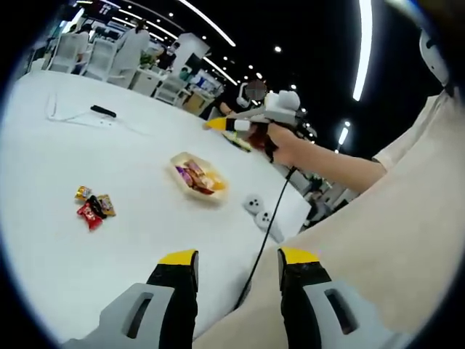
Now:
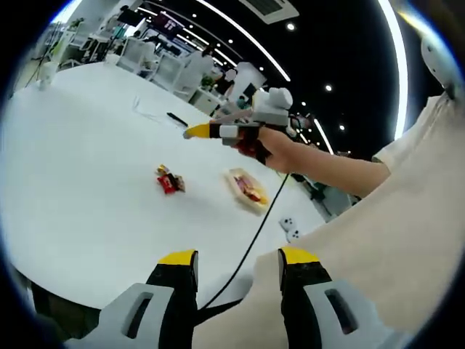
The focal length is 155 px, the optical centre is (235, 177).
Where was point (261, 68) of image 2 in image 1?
[204, 37]
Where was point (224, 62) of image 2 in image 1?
[165, 36]
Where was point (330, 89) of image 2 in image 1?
[279, 49]
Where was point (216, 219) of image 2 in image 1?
[164, 238]
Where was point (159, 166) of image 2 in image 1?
[77, 191]
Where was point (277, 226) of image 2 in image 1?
[241, 211]
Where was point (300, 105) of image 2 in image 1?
[247, 68]
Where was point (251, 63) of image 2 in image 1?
[192, 33]
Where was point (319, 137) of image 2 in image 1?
hidden
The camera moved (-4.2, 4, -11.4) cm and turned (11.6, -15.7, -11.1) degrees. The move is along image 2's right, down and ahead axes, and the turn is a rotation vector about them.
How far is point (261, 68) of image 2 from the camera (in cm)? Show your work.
In image 1: (204, 37)
Lens distortion: too large to triangulate
Depth by eye ≈ 471.6 cm
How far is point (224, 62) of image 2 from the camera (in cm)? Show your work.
In image 1: (165, 36)
Lens distortion: too large to triangulate
Depth by eye ≈ 479.0 cm
